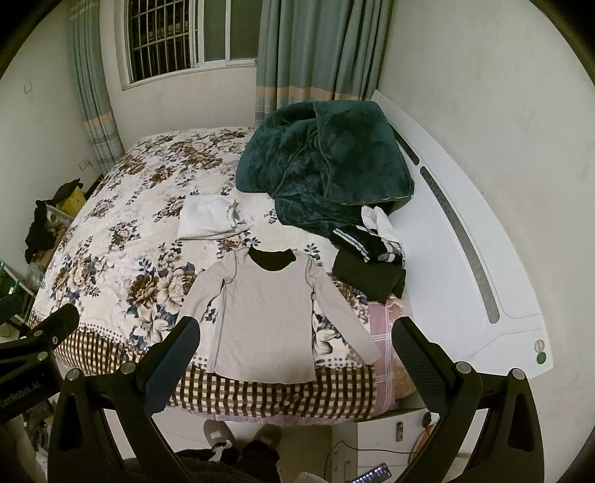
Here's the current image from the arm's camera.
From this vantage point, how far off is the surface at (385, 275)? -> The surface at (385, 275) sits about 28.5in away.
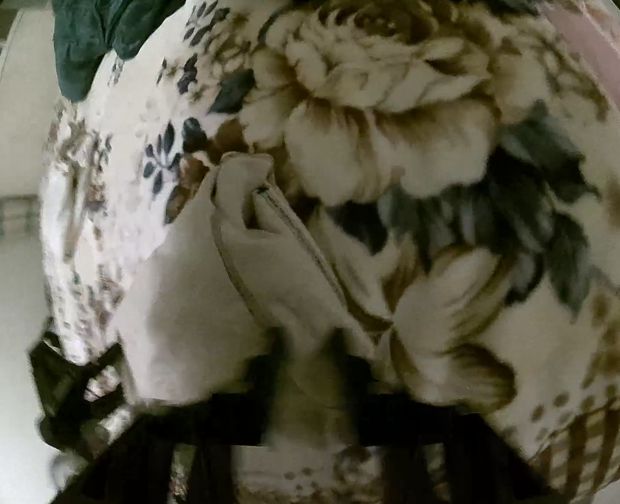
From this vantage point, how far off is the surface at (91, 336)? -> The surface at (91, 336) sits about 19.4in away.
